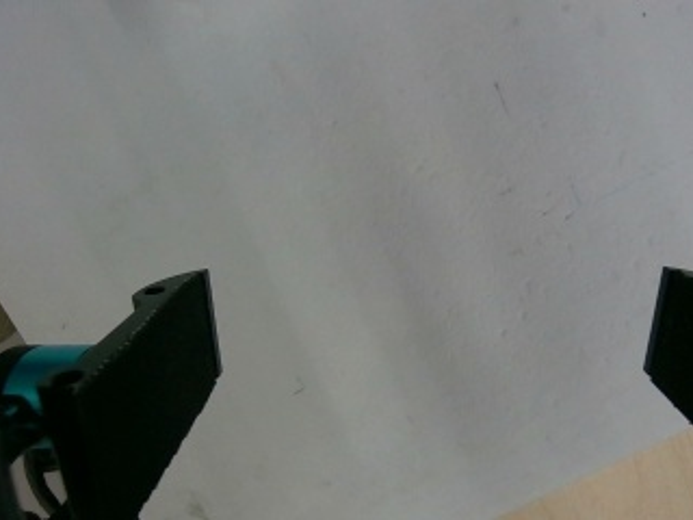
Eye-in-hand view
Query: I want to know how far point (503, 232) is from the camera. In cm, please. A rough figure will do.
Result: Its depth is about 20 cm.
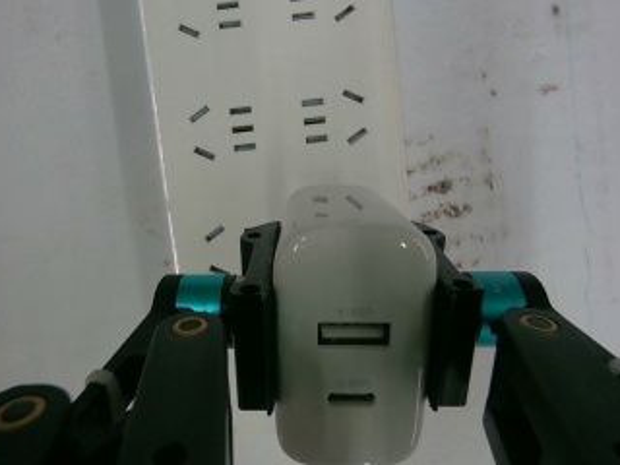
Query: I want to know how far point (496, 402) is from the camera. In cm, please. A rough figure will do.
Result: Its depth is about 7 cm.
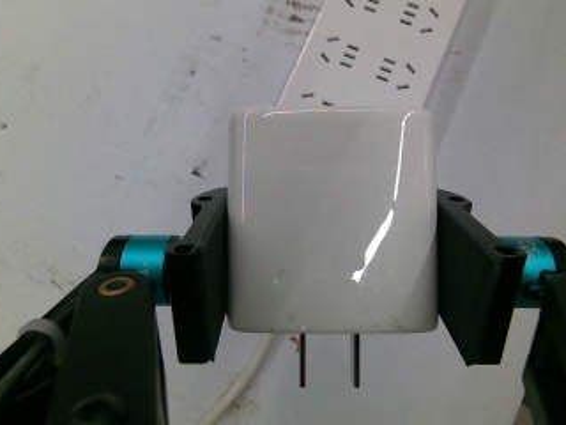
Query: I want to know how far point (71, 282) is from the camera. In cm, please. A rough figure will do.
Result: Its depth is about 27 cm.
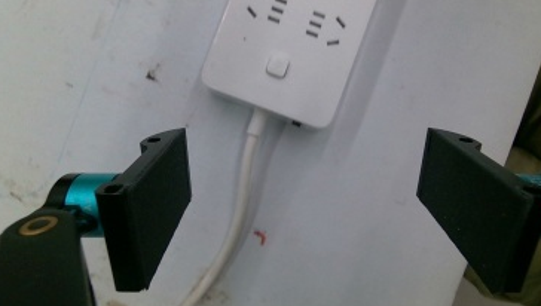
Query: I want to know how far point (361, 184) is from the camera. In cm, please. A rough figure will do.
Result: Its depth is about 23 cm.
